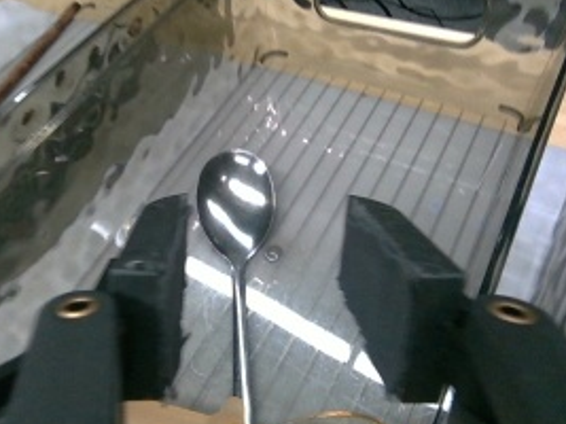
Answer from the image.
**At what distance from the camera does the point at column 268, row 151 appear? I need it in centimeters. Tell me briefly.**
Somewhere near 24.3 cm.

**Estimate how far from the lens the point at column 242, row 177 is. I need it in centimeters. Tell me briefly.**
Looks like 20.1 cm.

**How far off is the point at column 465, row 187 from whoever took this picture? I need it in centimeters. Tell me briefly.**
Around 22.0 cm.

**what is distance of the point at column 310, row 289 to the camera
I need it in centimeters. Tell me briefly.**
19.9 cm or so.

**How far off is the point at column 386, row 28 from whoever took this picture? I need it in centimeters. Tell me briefly.**
Close to 24.2 cm.

**I want to know how far the point at column 200, row 130 is from the camera. I need it in centimeters. Tell me briefly.**
Somewhere near 25.5 cm.

**Kindly provide the distance between the point at column 200, row 130 and the point at column 268, row 151. I need it in centimeters. Tell me briefly.**
Roughly 4.3 cm.

**The point at column 465, row 102 from the point at column 386, row 28, distance? I need it in centimeters. Tell me briefly.**
About 5.5 cm, straight-line.

